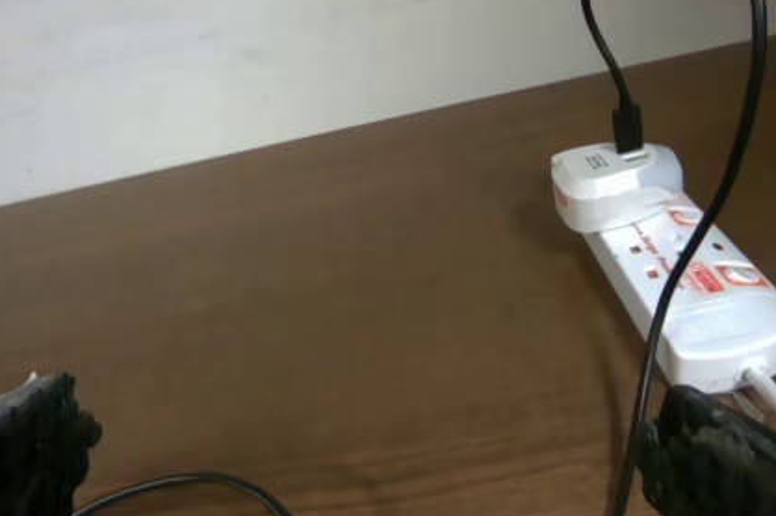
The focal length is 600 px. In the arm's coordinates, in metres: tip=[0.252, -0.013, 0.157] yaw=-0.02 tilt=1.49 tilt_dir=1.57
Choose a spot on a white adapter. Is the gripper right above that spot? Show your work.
White adapter: at (737, 329)
Going straight down, the gripper lands: below the image
Error right in the image ~ 0.137 m
Error up in the image ~ 0.142 m
Image right, in the arm's axes = (cos(yaw), sin(yaw)) = (cos(-0.02), sin(-0.02)) = (1.000, -0.020)
Image up, in the arm's axes = (-sin(yaw), cos(yaw)) = (0.020, 1.000)
Move = error right * image right + error up * image up = 0.137 * (1.000, -0.020) + 0.142 * (0.020, 1.000) = (0.140, 0.139) m
Target = tip + move = (0.252, -0.013) + (0.140, 0.139) = (0.392, 0.126) m
Distance to move = sqrt(0.140**2 + 0.139**2) = 0.197 m
Lined up (within 0.02 m)? 0.197 >= 0.02, so no
